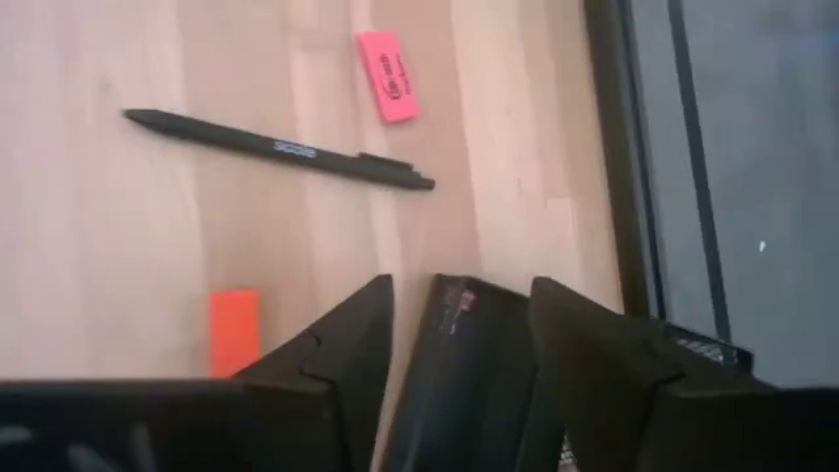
How wide is the pink eraser at (390,76) from the gripper's point of view?
=> 0.8 inches
In the real world, how long is the pink eraser at (390,76)?
=> 1.9 inches
How far into the scene is the pink eraser at (390,76), counting from the camera?
=> 8.8 inches
Kindly provide the distance between the orange eraser at (234,332) and the held pen at (282,148).
=> 3.4 inches
